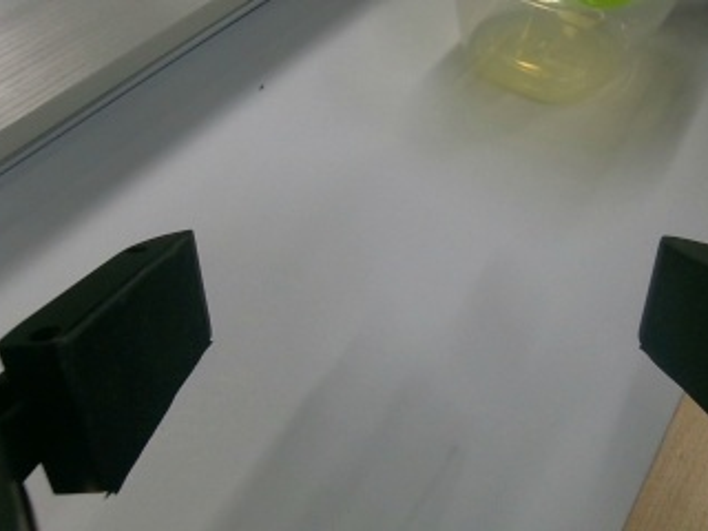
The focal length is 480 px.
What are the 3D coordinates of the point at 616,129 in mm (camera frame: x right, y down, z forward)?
(107, -56, 188)

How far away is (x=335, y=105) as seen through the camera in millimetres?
205

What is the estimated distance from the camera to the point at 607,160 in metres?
0.179

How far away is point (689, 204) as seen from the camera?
0.166 meters

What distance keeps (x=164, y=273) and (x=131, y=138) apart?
0.139 metres

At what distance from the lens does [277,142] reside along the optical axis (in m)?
0.195

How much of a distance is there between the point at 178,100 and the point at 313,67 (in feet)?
0.198

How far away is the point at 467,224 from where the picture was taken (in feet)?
0.550

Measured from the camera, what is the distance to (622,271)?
0.503 feet

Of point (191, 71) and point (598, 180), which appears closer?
point (598, 180)

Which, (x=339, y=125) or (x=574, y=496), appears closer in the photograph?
(x=574, y=496)

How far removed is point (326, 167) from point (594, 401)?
0.123 metres

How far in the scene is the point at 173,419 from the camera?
0.457 feet

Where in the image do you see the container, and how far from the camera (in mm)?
[547, 56], 214 mm

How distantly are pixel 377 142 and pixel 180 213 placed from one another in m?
0.079

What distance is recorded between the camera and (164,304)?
86 mm

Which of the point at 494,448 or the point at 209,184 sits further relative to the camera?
the point at 209,184

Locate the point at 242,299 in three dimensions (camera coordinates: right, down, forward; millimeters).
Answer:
(-36, 11, 158)
